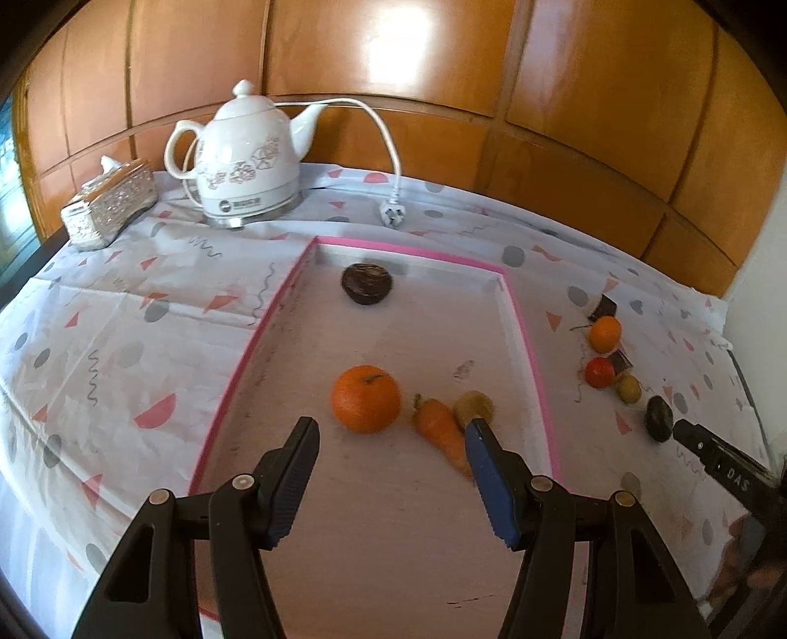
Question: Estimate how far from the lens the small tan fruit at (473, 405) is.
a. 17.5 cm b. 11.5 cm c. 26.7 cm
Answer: a. 17.5 cm

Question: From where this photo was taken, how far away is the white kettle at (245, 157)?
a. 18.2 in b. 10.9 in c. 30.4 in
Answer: b. 10.9 in

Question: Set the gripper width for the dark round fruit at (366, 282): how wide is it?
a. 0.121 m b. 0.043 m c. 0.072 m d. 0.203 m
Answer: b. 0.043 m

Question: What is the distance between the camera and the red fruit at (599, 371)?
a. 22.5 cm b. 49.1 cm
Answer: a. 22.5 cm

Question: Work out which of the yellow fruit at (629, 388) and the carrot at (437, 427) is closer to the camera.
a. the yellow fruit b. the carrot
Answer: b. the carrot

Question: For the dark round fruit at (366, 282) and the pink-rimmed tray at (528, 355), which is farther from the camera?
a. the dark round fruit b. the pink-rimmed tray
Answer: a. the dark round fruit

